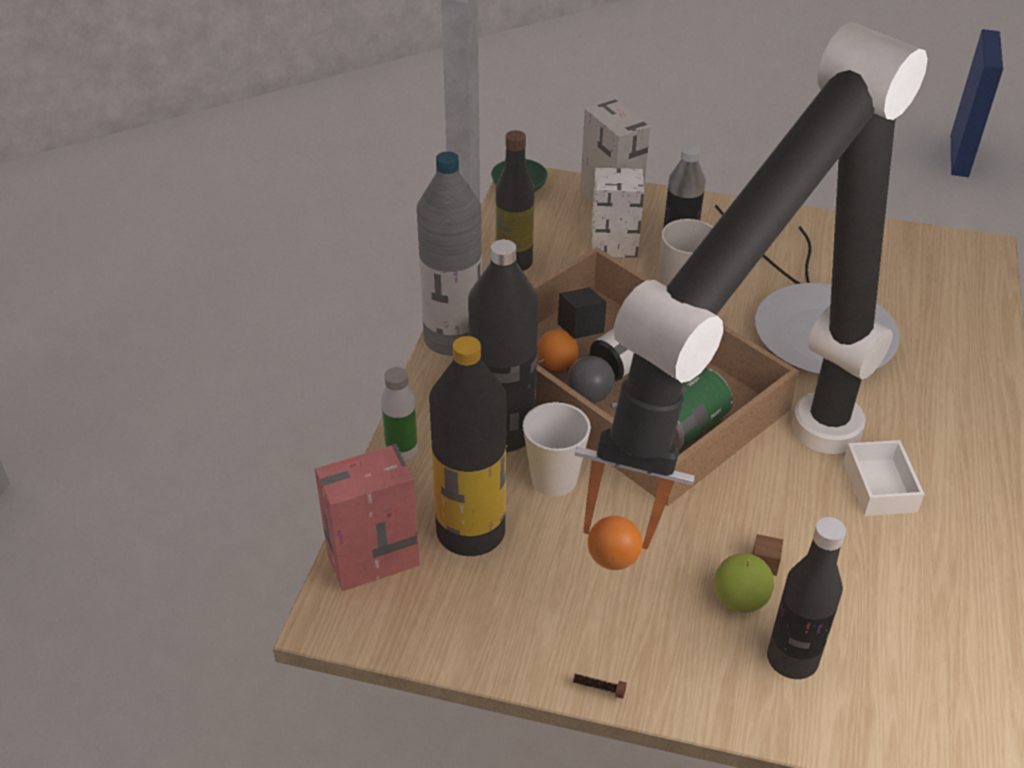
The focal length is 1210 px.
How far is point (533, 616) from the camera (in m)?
1.435
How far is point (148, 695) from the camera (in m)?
2.327
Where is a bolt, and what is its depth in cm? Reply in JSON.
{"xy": [602, 685], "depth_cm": 135.1}
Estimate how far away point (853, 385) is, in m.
1.570
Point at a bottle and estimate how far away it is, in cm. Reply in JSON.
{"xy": [448, 253], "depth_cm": 164.1}
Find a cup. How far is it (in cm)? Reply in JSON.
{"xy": [555, 433], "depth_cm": 158.2}
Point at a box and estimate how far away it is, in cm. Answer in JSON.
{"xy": [617, 211], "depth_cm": 188.3}
